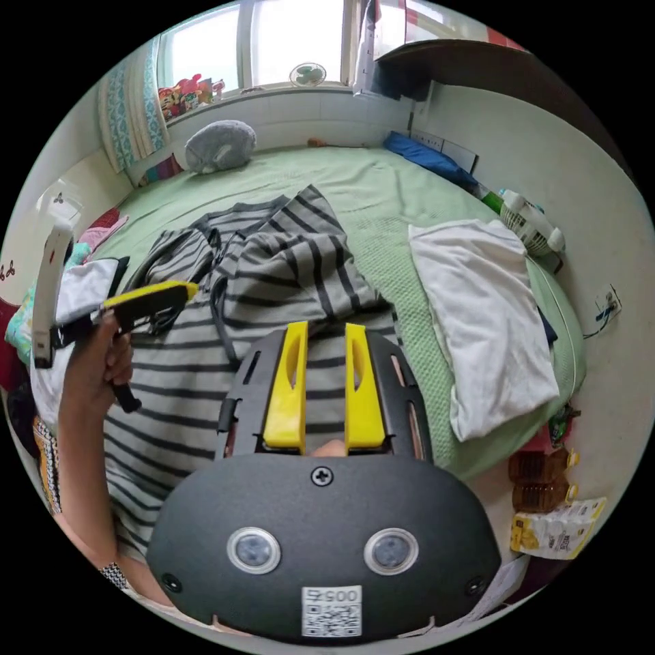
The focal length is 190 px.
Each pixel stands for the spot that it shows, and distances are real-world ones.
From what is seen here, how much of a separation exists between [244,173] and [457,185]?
3.400ft

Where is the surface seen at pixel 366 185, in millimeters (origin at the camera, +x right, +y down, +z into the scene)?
(118, -479, 512)

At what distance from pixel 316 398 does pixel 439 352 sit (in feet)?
0.599

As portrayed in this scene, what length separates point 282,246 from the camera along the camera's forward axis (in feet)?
0.916

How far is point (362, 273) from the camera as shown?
29.8cm

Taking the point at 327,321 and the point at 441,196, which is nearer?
the point at 327,321

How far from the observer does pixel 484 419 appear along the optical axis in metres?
0.169

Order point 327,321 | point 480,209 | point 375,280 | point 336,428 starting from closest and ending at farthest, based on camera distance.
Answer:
point 336,428, point 327,321, point 375,280, point 480,209

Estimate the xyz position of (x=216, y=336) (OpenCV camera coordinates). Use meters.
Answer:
(-0.167, 0.007, 0.253)

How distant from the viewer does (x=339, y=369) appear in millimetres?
227

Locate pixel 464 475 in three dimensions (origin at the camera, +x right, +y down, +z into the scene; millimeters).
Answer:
(205, 217, 196)

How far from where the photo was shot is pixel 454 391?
20.8cm

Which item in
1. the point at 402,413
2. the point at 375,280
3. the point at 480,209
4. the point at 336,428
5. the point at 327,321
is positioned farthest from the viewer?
the point at 480,209

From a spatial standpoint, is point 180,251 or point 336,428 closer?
point 336,428

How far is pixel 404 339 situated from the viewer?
0.251m

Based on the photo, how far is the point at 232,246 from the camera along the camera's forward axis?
0.338 m

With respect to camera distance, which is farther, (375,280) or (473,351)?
(375,280)

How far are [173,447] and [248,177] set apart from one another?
3.105 feet

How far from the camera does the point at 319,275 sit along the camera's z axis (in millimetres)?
270

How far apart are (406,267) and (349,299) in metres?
0.143

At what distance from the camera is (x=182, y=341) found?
25.3 centimetres

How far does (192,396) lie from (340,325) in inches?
8.94

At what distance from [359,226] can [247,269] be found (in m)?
0.249
